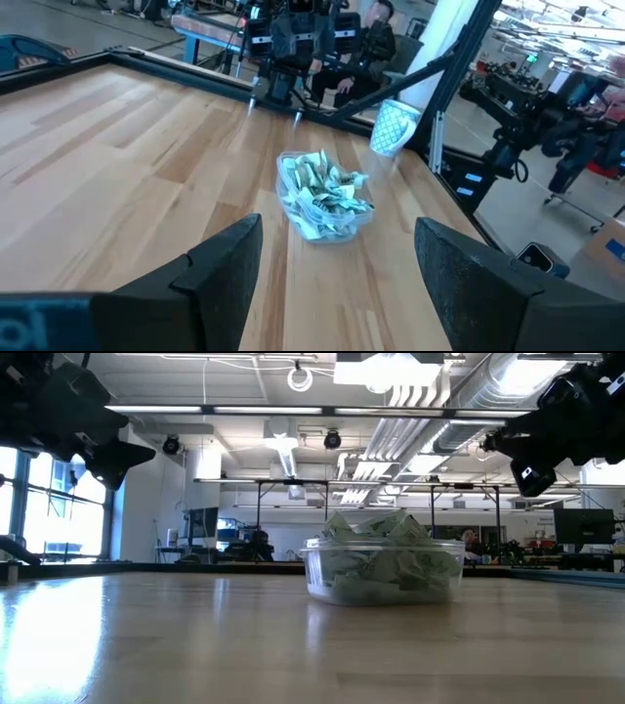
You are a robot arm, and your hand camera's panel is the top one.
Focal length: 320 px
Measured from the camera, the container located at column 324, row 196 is 36.1 centimeters away.
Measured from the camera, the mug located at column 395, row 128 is 64.4 centimeters away.
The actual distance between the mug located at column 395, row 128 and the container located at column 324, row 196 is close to 34.5 centimeters.
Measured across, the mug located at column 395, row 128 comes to 8.0 centimeters.
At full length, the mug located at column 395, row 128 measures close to 11.3 centimeters.
